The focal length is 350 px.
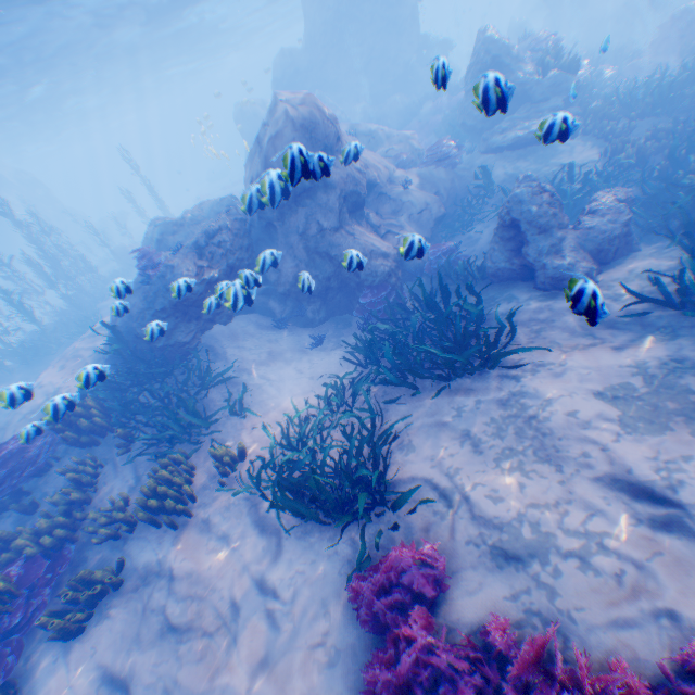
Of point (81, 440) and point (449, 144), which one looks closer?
point (81, 440)

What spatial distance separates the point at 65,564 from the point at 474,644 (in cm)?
734

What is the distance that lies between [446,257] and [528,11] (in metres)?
56.8

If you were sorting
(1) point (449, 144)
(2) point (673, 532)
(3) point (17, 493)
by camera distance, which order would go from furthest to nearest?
(1) point (449, 144) → (3) point (17, 493) → (2) point (673, 532)

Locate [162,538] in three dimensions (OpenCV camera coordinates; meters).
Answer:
(-3.58, 3.68, 6.72)

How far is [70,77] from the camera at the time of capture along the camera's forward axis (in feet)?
87.7

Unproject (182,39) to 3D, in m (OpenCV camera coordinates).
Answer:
(-14.68, -27.46, 31.00)

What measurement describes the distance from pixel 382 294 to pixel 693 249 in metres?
6.61

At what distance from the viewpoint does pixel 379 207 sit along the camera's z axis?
39.5 ft

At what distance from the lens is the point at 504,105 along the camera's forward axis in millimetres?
4547

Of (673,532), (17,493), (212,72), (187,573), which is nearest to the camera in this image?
(673,532)

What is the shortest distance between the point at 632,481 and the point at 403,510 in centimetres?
305

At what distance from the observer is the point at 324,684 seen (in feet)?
14.4

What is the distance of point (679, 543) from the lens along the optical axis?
12.1ft

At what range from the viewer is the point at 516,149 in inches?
513

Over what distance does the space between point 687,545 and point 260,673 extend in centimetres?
545

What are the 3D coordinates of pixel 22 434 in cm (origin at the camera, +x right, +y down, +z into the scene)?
(-593, 159, 634)

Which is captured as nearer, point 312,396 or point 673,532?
point 673,532

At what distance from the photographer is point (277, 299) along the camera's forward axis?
11383 millimetres

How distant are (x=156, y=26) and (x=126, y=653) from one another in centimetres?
3576

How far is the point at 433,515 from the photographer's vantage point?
518cm

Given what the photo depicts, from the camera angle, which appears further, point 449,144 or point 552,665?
point 449,144

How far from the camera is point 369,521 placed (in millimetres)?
5379
